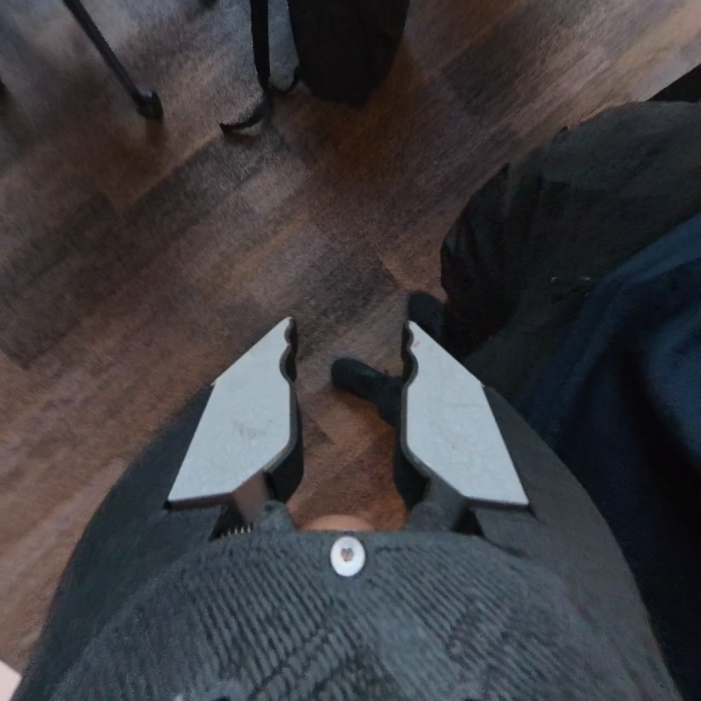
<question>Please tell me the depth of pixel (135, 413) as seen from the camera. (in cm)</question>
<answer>Roughly 88.9 centimeters.</answer>
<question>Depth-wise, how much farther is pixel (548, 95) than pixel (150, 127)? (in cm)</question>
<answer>Estimated 13.1 centimeters.</answer>
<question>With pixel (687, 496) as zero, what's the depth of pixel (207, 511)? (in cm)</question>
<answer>Something like -7.4 centimeters.</answer>
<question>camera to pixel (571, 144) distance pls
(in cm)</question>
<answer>27.5 centimeters or so.</answer>
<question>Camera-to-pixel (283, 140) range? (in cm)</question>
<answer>Estimated at 86.2 centimeters.</answer>
